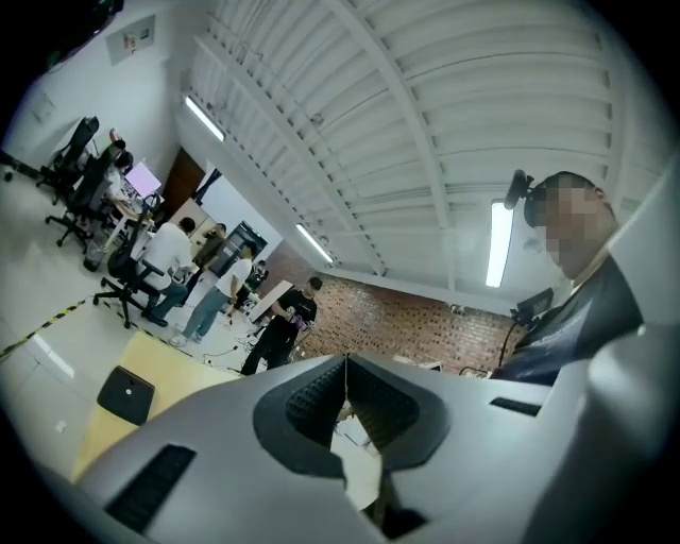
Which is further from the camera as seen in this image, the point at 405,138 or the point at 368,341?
the point at 368,341

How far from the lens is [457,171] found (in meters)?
1.280

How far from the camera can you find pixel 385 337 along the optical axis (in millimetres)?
2725

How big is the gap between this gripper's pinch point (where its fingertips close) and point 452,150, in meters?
1.919

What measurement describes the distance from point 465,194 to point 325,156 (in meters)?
1.885

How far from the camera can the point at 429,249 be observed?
2413 millimetres

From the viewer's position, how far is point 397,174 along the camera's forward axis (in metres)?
1.709

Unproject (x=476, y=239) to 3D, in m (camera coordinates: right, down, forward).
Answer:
(1.757, -0.456, 1.746)

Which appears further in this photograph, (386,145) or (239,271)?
(239,271)

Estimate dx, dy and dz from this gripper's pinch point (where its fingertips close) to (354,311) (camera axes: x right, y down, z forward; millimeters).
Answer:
(225, 787, 3363)

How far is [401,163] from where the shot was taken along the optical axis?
156.4 centimetres

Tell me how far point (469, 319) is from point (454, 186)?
6.428ft

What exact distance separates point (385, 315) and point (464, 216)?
2161 millimetres

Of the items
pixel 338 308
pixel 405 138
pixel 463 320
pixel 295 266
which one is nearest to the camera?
pixel 405 138

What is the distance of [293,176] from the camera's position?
2673 millimetres

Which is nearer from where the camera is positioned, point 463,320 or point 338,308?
point 463,320

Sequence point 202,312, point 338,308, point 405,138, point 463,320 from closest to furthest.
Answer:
point 405,138 → point 202,312 → point 463,320 → point 338,308

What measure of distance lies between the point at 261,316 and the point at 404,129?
5607 millimetres

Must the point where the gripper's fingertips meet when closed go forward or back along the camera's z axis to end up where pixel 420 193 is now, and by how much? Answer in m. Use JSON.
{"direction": "forward", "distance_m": 1.653}

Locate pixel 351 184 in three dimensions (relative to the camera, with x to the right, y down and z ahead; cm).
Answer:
(11.0, -134.1, 220.9)

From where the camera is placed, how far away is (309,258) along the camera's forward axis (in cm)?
489.9

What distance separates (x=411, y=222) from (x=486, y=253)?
1164mm

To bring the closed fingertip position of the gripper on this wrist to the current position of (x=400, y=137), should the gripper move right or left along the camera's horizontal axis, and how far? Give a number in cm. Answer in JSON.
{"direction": "right", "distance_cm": 57.5}

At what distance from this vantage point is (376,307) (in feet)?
10.592

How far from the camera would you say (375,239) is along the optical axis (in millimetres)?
3023

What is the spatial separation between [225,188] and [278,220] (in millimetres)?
4234

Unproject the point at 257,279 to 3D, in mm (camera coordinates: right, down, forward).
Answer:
(-2075, 147, 3589)
